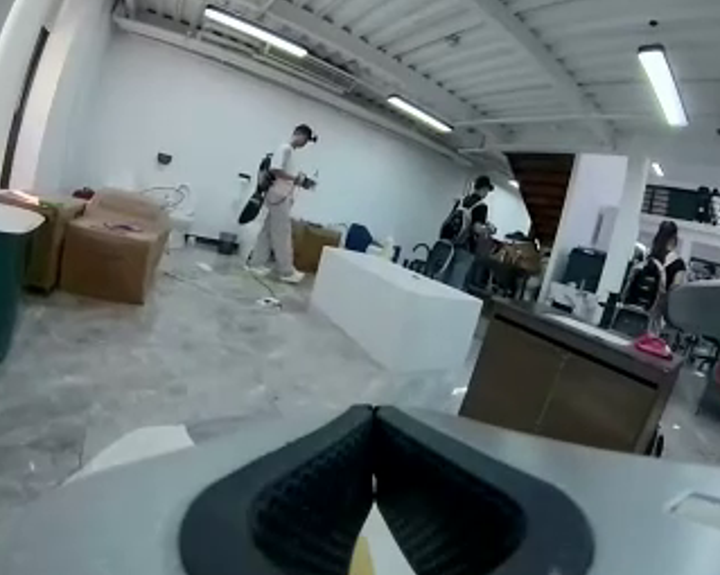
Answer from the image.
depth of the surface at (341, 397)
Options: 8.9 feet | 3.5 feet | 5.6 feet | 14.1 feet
5.6 feet
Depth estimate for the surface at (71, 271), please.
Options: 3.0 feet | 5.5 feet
5.5 feet
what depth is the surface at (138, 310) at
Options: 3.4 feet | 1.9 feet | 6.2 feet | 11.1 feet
6.2 feet
